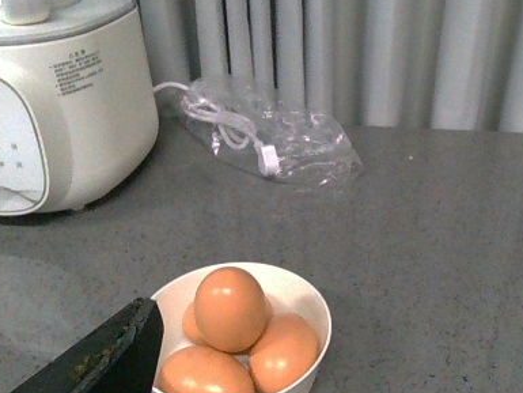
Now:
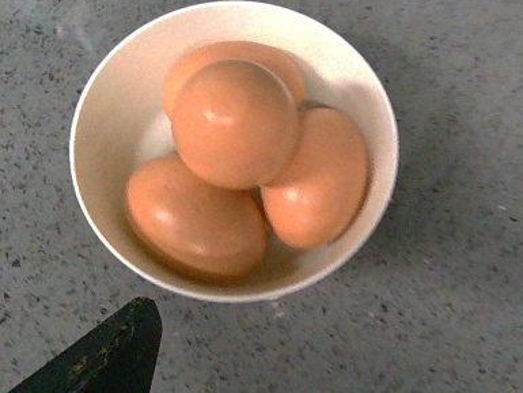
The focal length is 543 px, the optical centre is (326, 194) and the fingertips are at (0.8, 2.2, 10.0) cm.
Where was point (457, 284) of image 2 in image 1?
out of view
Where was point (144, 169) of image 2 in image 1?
[174, 352]
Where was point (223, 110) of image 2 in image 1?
[223, 286]
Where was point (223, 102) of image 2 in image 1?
[223, 282]
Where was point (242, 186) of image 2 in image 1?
[235, 342]
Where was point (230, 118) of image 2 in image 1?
[227, 289]
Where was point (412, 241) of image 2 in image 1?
out of view
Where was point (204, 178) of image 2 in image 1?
[212, 343]
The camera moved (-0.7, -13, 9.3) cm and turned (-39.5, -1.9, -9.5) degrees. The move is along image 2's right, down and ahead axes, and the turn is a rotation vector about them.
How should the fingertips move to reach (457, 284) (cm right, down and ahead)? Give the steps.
Match in image 1: out of view, so can't triangulate
Depth ≈ 23.4 cm
Right of the camera = (x - centre x) * depth / focal length = (457 - 326) * 23.4 / 543 = 5.6 cm
Down from the camera = (y - centre y) * depth / focal length = (284 - 194) * 23.4 / 543 = 3.9 cm
From the fingertips = (right, down, depth) - fingertips = (5.6, 3.9, 23.4) - (0.8, 2.2, 10.0) = (4.8, 1.7, 13.4) cm
If I closed now, would that point be between the fingertips? no
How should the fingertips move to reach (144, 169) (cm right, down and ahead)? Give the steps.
Match in image 1: (174, 352)
Lens distortion: small
With the camera's turn undone = (174, 352) rotated by (39.5, 1.9, 9.5) degrees = (193, -66)
Parallax in y = -66 - 169 = -235 px
Pixels from centre = -66 - 194 = -260 px
Depth = (focal length * move down - pixels from centre * move ahead) / parallax = (543 * (-13) - (-260) * 9.3) / (-235) = (-7059 - (-2418)) / (-235) = -4641 / (-235) = 19.7 cm
Right of the camera = (x - centre x) * depth / focal length = (144 - 326) * 19.7 / 543 = -6.6 cm
Down from the camera = (y - centre y) * depth / focal length = (169 - 194) * 19.7 / 543 = -0.9 cm
From the fingertips = (right, down, depth) - fingertips = (-6.6, -0.9, 19.7) - (0.8, 2.2, 10.0) = (-7.4, -3.1, 9.7) cm
If I closed now, would that point be between the fingertips? no
